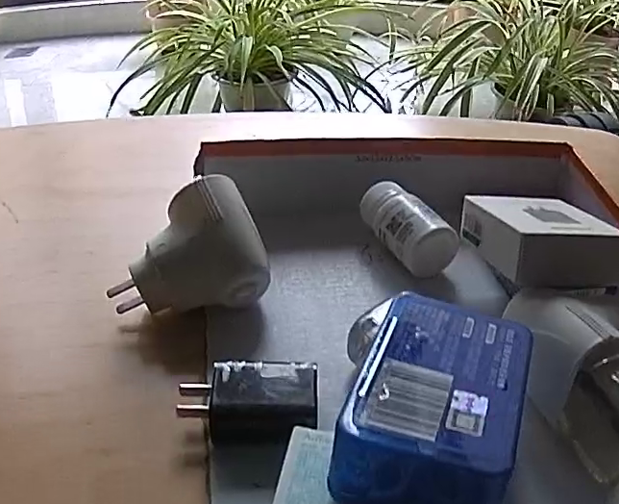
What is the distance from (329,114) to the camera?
55.7 cm

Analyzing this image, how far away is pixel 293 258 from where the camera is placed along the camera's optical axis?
0.395m

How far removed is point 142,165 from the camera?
1.604ft

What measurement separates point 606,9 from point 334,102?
69.5cm

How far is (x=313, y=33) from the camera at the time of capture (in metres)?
1.301

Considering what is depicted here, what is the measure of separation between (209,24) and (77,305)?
102.6 cm

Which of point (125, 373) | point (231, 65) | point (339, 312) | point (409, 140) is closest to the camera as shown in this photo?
point (125, 373)

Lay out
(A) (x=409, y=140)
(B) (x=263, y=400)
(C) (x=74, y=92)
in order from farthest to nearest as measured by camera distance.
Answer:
1. (C) (x=74, y=92)
2. (A) (x=409, y=140)
3. (B) (x=263, y=400)

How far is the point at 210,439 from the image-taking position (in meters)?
0.289

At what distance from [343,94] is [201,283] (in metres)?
1.041

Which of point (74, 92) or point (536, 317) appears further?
point (74, 92)

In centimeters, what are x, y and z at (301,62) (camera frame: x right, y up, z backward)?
(-1.8, 34.6, -127.4)

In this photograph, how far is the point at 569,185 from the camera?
0.424m

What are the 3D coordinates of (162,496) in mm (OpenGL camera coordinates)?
(-60, -95, -269)

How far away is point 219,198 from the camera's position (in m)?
0.345

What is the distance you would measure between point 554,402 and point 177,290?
0.592ft

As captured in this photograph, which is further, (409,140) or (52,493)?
(409,140)

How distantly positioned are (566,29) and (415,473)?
1.287 metres

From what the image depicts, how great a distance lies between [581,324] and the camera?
0.913ft

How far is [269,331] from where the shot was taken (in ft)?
1.140

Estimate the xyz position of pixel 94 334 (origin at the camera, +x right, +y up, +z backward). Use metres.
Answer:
(-0.108, -0.038, -0.349)

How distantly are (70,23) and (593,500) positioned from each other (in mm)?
1929

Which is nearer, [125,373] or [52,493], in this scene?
[52,493]
